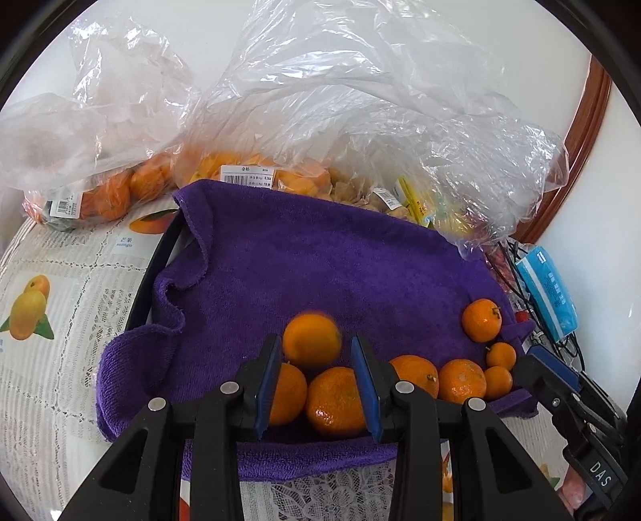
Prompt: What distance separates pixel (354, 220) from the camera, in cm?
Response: 24.2 cm

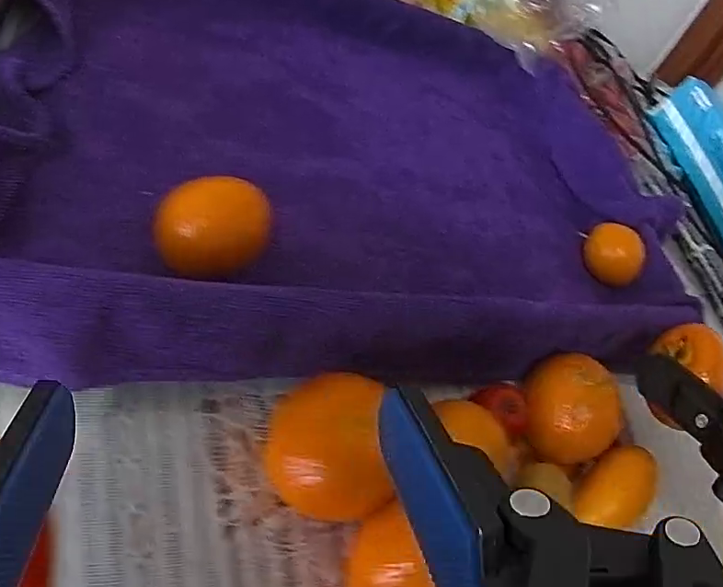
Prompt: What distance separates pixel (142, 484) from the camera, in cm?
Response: 13.9 cm

